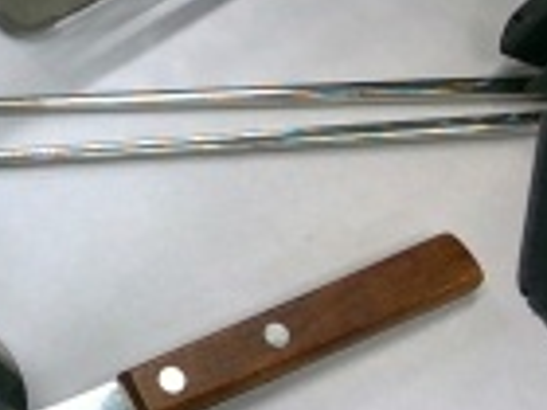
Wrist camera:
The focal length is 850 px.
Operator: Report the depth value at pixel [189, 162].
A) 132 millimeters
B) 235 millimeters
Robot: B)
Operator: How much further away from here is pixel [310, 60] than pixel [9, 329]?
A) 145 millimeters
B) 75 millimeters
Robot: B)
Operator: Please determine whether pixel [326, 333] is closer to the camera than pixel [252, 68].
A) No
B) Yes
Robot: B)
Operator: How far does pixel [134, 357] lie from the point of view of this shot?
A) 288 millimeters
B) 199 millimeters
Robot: B)
